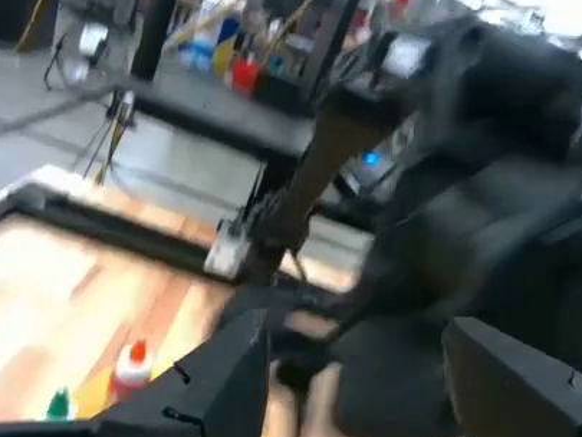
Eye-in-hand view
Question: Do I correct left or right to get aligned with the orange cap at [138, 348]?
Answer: The orange cap at [138, 348]? left.

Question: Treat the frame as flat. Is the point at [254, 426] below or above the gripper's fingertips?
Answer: The point at [254, 426] appears below the gripper's fingertips in the frame.

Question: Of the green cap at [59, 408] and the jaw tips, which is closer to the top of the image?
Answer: The jaw tips are nearer the top of the image than the green cap at [59, 408].

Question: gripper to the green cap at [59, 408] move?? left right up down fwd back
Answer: Approximately 194 mm left, 160 mm down and 169 mm forward.

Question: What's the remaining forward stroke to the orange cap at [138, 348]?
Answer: 244 mm.

